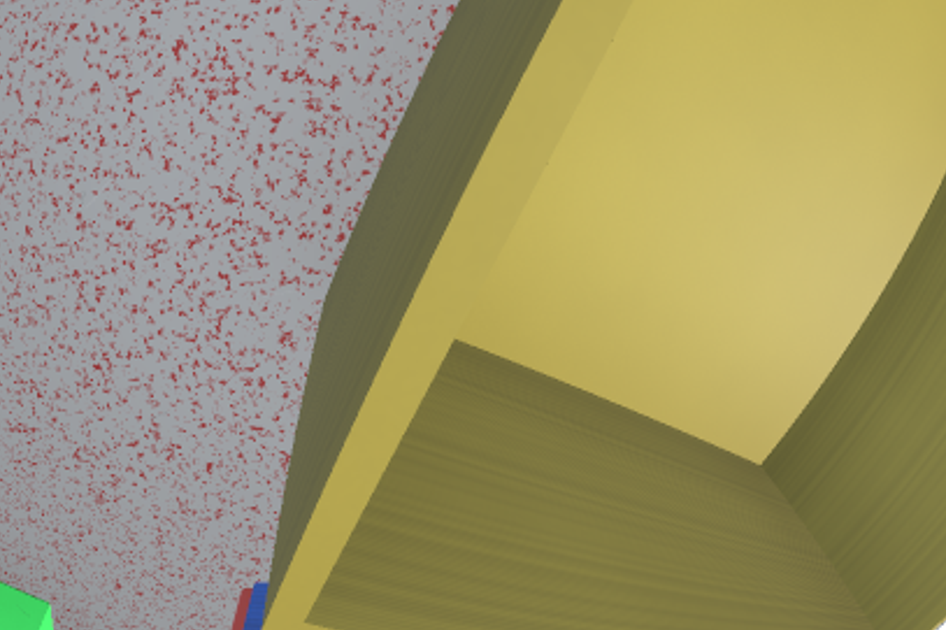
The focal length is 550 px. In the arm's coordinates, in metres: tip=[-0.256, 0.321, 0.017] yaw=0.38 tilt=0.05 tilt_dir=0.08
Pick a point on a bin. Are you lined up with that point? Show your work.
Bin: pixel (724, 319)
Where the gripper would land: (415, 511)
Error right in the image ≈ 0.074 m
Error up in the image ≈ 0.056 m
Image right, in the arm's axes = (cos(yaw), sin(yaw)) = (cos(0.38), sin(0.38)) = (0.929, 0.371)
Image up, in the arm's axes = (-sin(yaw), cos(yaw)) = (-0.371, 0.929)
Move = error right × image right + error up × image up = 0.074 × (0.929, 0.371) + 0.056 × (-0.371, 0.929) = (0.048, 0.079) m
Goal = tip + move = (-0.256, 0.321) + (0.048, 0.079) = (-0.208, 0.400) m
Distance to move = √(0.048² + 0.079²) = 0.092 m
Lined up (within 0.02 m)? 0.092 ≥ 0.02, so no
